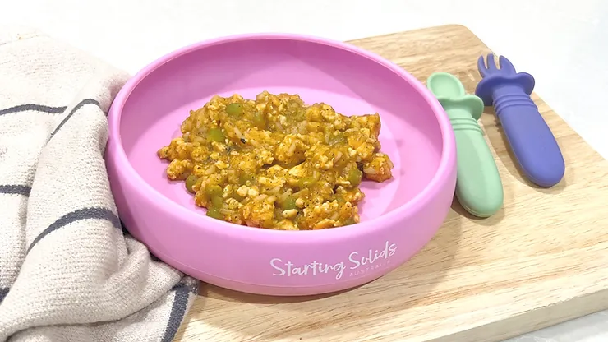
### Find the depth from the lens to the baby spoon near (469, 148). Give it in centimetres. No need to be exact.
55 cm.

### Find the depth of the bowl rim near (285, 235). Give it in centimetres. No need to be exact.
46 cm.

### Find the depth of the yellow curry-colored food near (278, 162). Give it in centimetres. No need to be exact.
52 cm.

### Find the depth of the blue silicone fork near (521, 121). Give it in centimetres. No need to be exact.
57 cm.

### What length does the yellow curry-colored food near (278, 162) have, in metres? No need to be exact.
0.12 m.

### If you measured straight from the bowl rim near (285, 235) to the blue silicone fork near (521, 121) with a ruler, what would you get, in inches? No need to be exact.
7 in.

